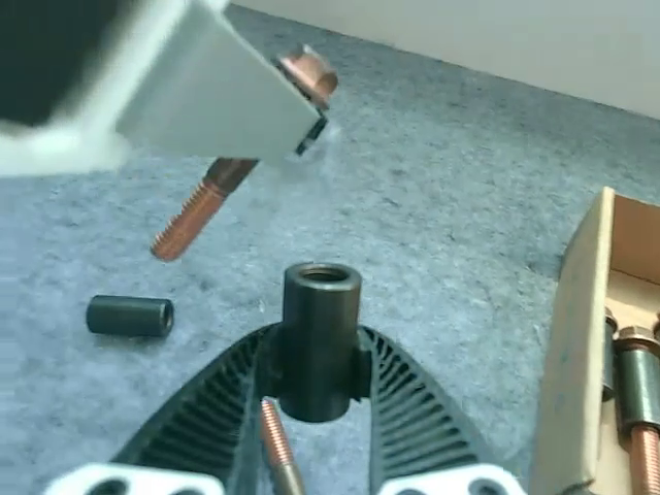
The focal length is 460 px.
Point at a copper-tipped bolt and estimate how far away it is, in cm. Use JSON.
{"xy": [228, 172], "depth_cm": 12.9}
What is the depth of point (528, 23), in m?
0.382
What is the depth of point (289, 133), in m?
0.106
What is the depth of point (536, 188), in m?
0.313
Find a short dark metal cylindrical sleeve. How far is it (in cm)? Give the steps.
Position in the image: (113, 315)
Opposite edges: (128, 335), (131, 297)
Size in the image = √((131 - 128)² + (335 - 297)²) = 38 px
Physical size ≈ 1.7 cm
Distance = focal length · physical size / size in the image = 460 · 1.7 / 38 = 20.6 cm
